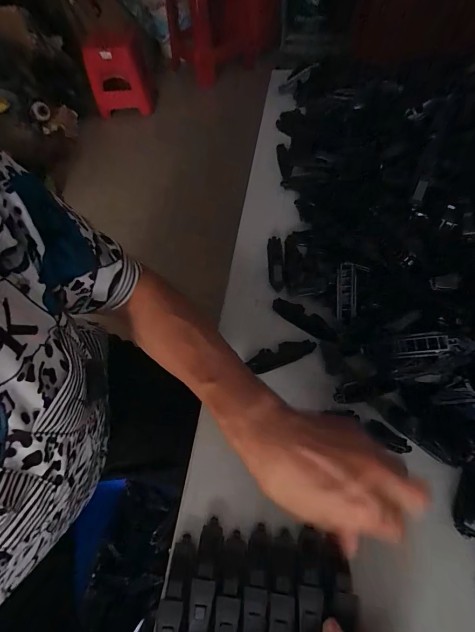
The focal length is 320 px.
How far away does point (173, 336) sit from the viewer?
28.1cm

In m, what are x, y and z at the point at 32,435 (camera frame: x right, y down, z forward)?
(-0.129, 0.075, 0.205)

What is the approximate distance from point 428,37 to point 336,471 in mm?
1084

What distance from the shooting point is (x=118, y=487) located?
0.693 meters

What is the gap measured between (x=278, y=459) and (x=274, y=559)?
10.0cm

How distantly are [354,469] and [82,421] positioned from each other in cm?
20.1

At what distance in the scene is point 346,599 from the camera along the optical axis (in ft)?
0.732

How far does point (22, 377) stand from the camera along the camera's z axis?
19.8 cm

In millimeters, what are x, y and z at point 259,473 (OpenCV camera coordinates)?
(16, 107, 216)

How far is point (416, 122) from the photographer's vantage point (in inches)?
17.09

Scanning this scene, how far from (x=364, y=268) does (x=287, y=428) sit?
21.0cm

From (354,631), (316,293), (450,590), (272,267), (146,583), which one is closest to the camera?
(354,631)

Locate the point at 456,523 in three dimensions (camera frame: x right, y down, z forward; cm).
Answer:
(17.8, 16.8, 25.3)

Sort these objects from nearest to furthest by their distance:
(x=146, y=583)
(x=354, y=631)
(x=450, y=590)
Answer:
(x=354, y=631) < (x=450, y=590) < (x=146, y=583)

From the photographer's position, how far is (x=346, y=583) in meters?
0.228

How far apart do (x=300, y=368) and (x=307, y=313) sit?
63 millimetres

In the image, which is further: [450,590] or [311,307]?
[311,307]

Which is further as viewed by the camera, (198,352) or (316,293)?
(316,293)

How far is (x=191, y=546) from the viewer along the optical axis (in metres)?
0.257

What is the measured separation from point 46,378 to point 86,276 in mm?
86

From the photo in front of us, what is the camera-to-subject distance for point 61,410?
22.0cm

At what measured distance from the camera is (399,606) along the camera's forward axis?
0.738 ft

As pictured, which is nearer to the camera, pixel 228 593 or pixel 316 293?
pixel 228 593
